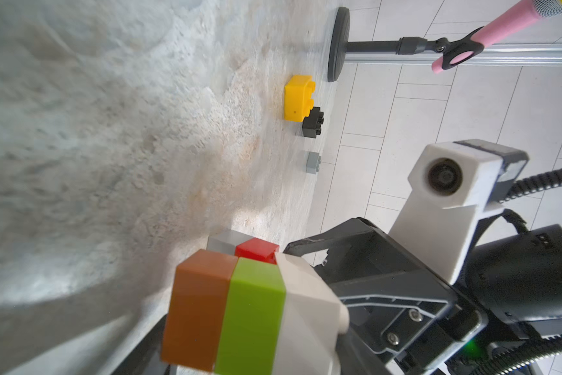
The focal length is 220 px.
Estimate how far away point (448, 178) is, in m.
0.145
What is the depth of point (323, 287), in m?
0.082
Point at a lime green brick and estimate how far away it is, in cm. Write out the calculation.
Pixel: (256, 295)
Edge pixels: (224, 315), (279, 325)
Size in the image = √((279 - 224)² + (325 - 315)²) = 56 px
Real size ≈ 1.7 cm
Distance from the camera = focal length × real size / size in the image = 220 × 1.7 / 56 = 6.7 cm
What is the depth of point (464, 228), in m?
0.140
